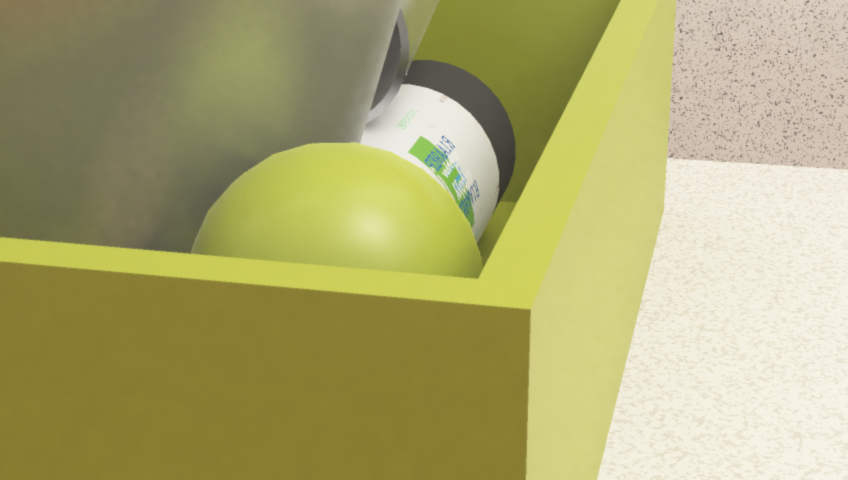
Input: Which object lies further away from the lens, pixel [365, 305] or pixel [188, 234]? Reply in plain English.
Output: In this photo, of pixel [365, 305] and pixel [188, 234], the more distant one is pixel [188, 234].
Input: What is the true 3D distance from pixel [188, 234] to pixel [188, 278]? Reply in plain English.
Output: Measured in 3D, the distance from pixel [188, 234] to pixel [188, 278] is 0.104 m.
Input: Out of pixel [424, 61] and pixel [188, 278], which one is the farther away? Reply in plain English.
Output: Of pixel [424, 61] and pixel [188, 278], the more distant from the viewpoint is pixel [424, 61].
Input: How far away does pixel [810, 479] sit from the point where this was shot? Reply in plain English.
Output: The image puts pixel [810, 479] at a depth of 0.486 m.
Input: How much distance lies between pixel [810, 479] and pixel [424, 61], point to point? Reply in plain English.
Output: The distance separating pixel [810, 479] and pixel [424, 61] is roughly 0.253 m.
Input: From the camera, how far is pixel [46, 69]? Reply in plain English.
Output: From where the picture was taken, pixel [46, 69] is about 0.385 m away.
